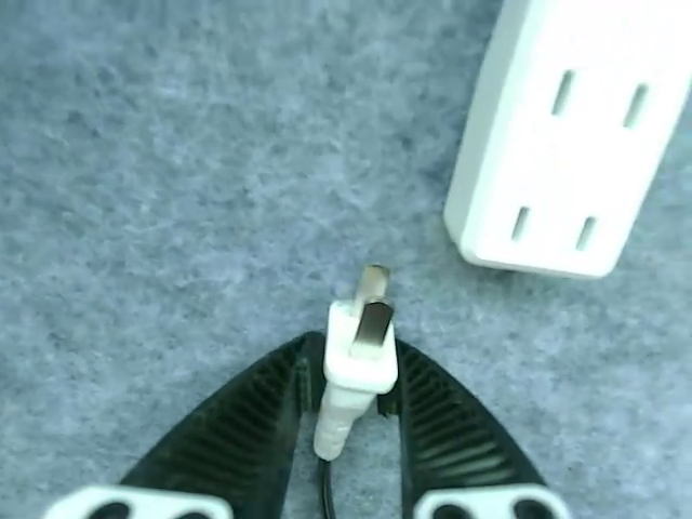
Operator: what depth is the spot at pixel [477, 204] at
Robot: 84 mm.
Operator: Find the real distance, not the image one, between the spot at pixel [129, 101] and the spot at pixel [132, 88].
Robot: 3 mm.
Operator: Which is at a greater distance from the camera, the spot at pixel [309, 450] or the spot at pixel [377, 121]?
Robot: The spot at pixel [309, 450].
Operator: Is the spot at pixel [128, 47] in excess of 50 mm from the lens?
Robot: Yes.
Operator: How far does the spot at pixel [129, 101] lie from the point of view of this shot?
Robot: 97 mm.
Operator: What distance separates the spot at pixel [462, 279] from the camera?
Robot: 109 mm.
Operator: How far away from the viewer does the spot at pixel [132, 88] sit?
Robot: 96 mm.
